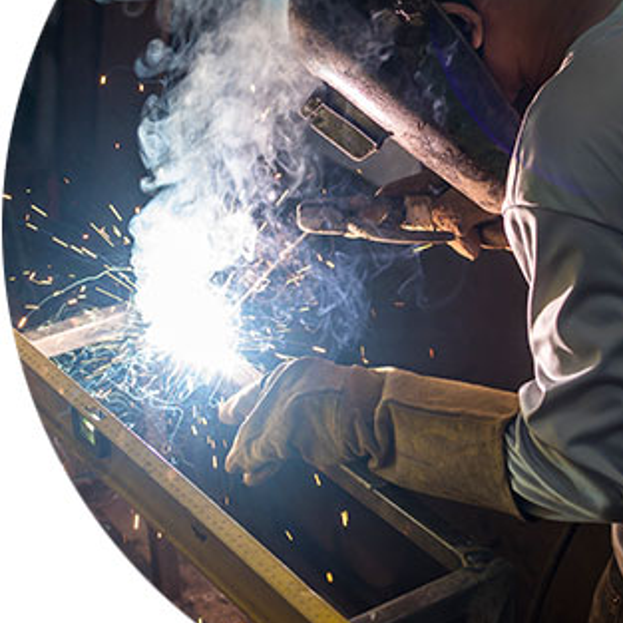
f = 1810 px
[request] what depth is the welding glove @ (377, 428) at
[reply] 5.3 ft
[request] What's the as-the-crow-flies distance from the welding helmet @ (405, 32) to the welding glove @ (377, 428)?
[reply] 1.2 ft
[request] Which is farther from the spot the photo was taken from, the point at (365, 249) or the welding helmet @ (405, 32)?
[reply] the point at (365, 249)
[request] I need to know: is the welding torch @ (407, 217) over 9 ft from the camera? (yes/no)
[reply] no
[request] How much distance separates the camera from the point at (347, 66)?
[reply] 5.5 ft
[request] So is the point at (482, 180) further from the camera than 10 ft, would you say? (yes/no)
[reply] no
